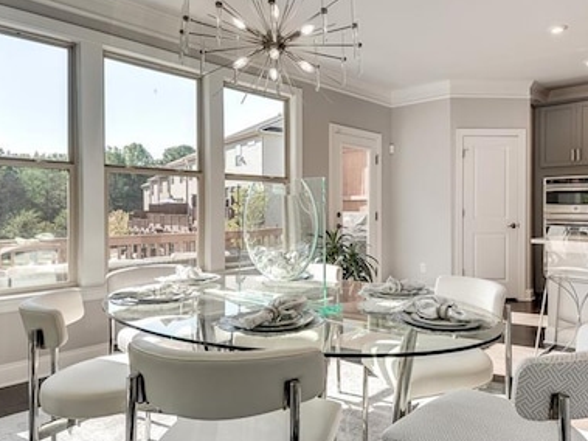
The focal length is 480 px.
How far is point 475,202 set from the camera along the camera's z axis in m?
5.70

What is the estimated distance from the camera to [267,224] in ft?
8.18

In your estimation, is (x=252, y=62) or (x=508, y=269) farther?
(x=508, y=269)

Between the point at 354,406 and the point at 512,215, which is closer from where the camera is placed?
the point at 354,406

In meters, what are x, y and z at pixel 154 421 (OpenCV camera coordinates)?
(-0.74, 1.09, 2.72)

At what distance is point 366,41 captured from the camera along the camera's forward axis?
4.39 meters

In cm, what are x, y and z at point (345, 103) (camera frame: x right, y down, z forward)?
(63, -139, 560)

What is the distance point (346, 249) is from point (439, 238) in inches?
59.3

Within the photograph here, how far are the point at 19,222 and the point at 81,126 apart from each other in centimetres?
76

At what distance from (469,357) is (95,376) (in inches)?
60.8

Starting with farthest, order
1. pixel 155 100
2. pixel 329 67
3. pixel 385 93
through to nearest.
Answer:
pixel 385 93 → pixel 329 67 → pixel 155 100

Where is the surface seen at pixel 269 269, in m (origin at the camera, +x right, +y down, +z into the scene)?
(-0.11, 0.25, 2.45)

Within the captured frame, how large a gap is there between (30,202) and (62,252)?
1.31 feet

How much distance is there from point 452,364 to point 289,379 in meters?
1.08

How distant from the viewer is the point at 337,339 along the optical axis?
5.40ft

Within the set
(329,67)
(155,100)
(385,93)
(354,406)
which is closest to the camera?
(354,406)

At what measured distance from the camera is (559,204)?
550 cm

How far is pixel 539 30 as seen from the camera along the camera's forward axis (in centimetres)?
391

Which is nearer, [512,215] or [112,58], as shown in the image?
[112,58]

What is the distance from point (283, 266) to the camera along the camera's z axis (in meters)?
2.41

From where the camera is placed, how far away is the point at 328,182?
5.42 m

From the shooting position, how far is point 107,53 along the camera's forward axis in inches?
148

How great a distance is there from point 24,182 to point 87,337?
1.16 m
